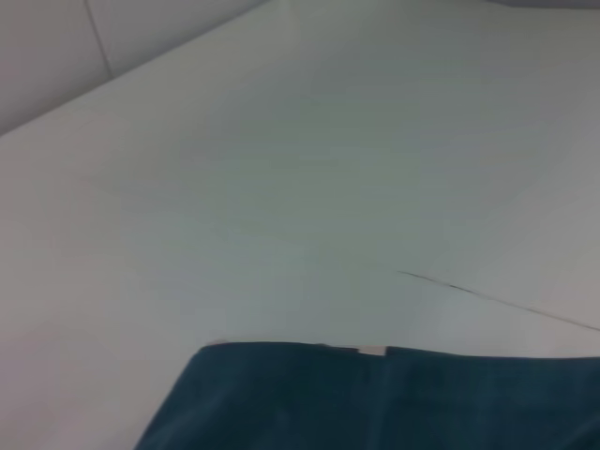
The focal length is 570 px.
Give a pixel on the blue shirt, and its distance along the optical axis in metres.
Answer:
(375, 403), 0.296 metres

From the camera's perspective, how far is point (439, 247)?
15.77 inches

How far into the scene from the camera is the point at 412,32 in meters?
0.79

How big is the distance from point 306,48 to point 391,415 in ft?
2.03

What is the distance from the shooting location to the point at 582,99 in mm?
551

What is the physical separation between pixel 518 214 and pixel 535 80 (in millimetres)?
250

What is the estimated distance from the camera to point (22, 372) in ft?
1.17

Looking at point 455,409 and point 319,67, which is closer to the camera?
point 455,409

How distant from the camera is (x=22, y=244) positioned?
0.49 metres

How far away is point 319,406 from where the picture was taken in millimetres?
300

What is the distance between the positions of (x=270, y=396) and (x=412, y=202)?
0.685 feet

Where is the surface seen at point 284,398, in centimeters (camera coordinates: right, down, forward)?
(-1.1, 9.2, 30.6)

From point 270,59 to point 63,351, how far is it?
533 mm

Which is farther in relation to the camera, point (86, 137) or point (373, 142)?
point (86, 137)

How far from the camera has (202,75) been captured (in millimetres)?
775

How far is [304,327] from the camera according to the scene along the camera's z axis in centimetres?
35.4

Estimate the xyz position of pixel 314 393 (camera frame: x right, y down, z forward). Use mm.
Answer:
(5, 89, 307)

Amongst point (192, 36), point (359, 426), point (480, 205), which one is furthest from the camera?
point (192, 36)
